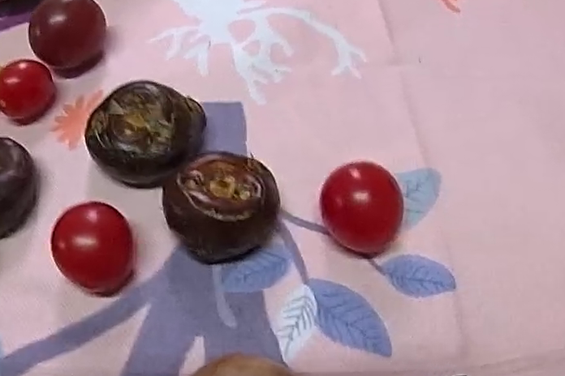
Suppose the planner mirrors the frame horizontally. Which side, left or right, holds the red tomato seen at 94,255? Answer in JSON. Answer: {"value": "right"}
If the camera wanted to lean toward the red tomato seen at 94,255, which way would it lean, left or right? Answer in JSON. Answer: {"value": "left"}
